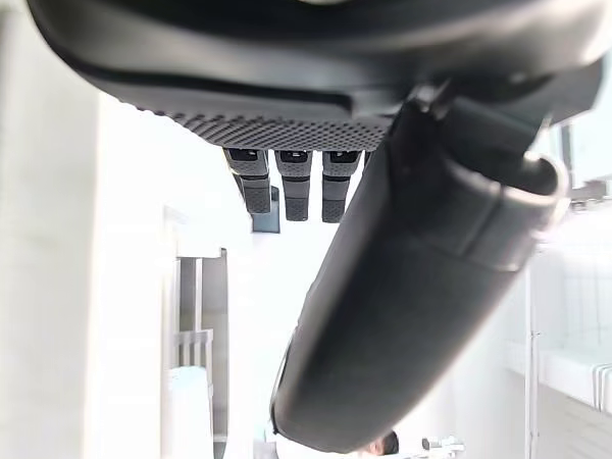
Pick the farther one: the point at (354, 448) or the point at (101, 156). the point at (101, 156)
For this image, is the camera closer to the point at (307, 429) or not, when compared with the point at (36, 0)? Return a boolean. false
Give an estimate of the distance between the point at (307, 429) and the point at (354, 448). 11mm
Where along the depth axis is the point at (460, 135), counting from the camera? 42mm
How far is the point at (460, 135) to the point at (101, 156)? 182mm
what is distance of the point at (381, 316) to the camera 49mm
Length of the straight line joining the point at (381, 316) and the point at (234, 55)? 45mm
